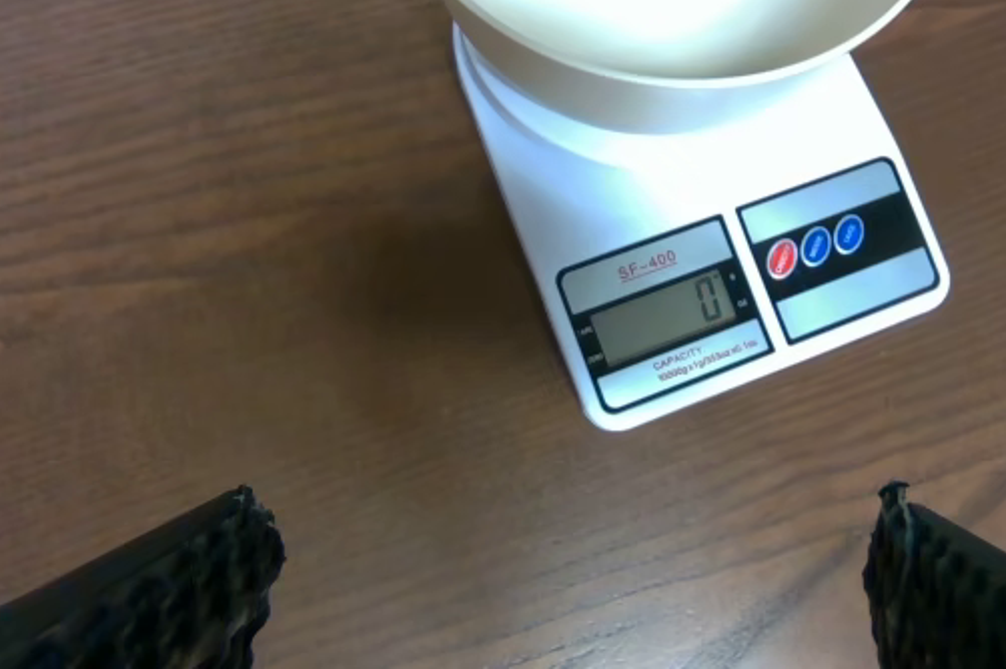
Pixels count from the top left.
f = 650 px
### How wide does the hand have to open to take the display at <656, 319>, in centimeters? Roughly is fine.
2 cm

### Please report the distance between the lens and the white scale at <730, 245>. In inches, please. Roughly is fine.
10 in

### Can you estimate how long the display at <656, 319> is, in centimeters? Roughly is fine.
5 cm

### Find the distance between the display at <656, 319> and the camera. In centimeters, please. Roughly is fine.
24 cm

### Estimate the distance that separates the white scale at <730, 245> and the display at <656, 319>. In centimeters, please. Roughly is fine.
4 cm

